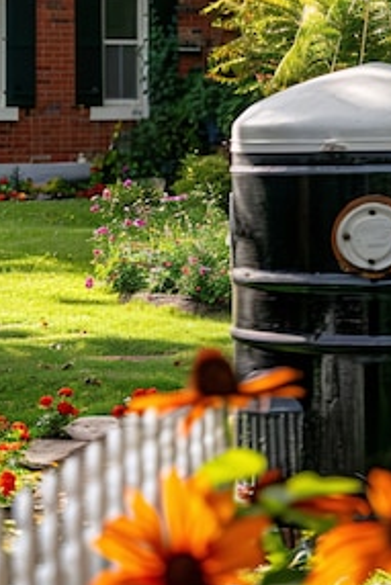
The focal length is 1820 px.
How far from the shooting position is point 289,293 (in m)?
6.37

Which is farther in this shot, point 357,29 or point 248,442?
point 357,29

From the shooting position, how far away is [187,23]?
2239 cm

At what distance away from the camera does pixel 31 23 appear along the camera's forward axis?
70.2 feet

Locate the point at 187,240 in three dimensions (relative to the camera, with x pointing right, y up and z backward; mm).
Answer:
(-59, 377, -13143)

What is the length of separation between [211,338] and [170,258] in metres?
2.16

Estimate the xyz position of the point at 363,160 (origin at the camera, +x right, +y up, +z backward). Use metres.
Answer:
(0.57, 0.45, -6.16)

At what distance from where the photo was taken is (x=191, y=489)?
2.08m

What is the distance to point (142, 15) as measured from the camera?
22323mm

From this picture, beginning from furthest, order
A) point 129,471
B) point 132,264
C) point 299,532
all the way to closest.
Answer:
1. point 132,264
2. point 299,532
3. point 129,471

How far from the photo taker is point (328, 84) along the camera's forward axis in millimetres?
6407

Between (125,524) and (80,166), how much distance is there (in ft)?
64.6

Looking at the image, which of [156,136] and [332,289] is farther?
[156,136]

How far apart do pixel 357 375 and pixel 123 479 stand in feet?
8.18

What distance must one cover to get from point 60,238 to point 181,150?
4.73 metres

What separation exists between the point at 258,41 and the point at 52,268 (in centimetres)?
608

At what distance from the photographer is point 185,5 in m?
22.4

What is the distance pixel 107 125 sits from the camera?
22.0 metres

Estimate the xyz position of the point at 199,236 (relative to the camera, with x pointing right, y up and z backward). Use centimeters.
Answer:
(3, 42, -1348)

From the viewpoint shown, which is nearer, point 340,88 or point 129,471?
point 129,471

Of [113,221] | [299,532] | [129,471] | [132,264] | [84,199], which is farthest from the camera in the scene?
[84,199]

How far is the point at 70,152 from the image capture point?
21.7 meters

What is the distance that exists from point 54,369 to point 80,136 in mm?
12242
